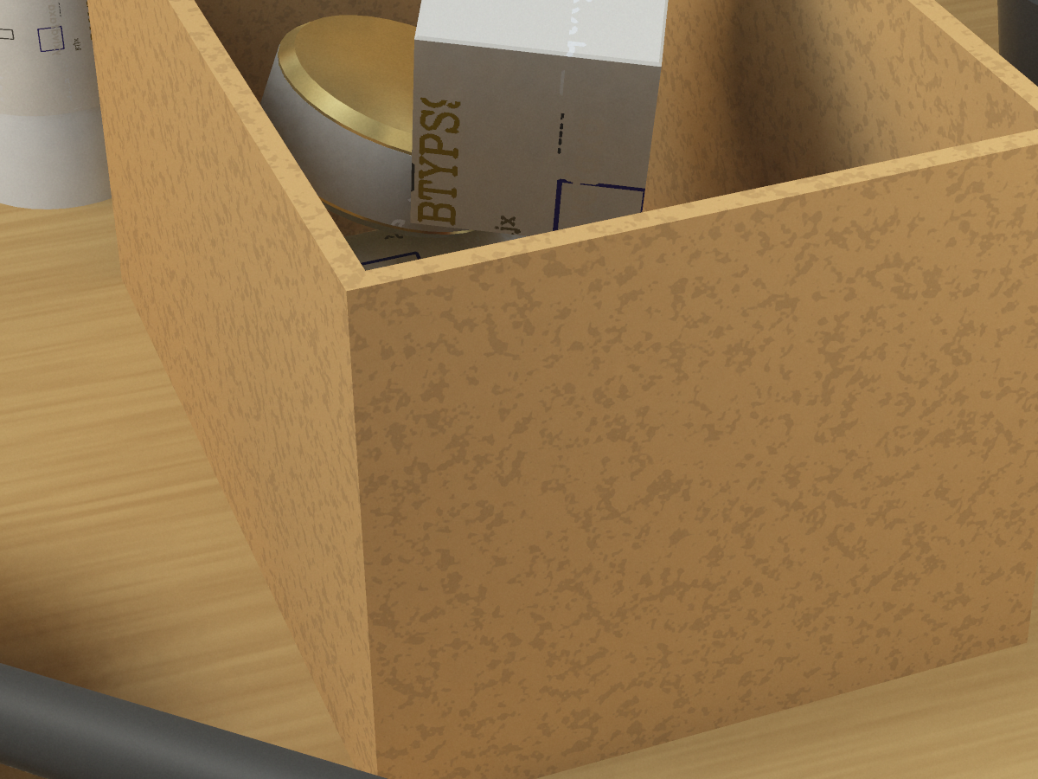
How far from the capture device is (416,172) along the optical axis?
72.7 centimetres

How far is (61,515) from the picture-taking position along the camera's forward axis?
79.9 centimetres

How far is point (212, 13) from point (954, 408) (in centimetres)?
31.9

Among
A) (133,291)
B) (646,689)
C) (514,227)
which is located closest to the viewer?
(646,689)

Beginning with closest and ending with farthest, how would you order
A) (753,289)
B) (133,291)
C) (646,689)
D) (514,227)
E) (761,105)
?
(753,289) → (646,689) → (514,227) → (761,105) → (133,291)

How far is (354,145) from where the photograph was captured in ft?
2.508

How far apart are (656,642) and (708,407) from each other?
0.076 meters

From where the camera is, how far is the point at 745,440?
2.158 feet

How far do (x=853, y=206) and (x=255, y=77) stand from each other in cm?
31.6

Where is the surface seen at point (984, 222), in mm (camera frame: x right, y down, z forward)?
(120, -43, 648)

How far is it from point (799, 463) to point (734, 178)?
8.19 inches

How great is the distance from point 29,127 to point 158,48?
20.6 centimetres

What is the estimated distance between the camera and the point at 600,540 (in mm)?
658

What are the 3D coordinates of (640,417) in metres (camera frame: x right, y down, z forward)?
(0.031, 0.007, 0.641)

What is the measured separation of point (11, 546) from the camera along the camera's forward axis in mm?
787

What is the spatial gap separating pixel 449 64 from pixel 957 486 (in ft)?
0.596

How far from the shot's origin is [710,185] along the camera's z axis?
2.882 feet

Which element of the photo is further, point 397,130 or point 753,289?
point 397,130

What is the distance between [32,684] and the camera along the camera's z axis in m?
0.570

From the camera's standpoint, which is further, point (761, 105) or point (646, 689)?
point (761, 105)

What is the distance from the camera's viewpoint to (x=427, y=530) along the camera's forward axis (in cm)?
63.5

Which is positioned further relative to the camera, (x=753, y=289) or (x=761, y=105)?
(x=761, y=105)

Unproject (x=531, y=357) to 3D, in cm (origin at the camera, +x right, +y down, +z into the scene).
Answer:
(0.3, -0.8, 61.8)
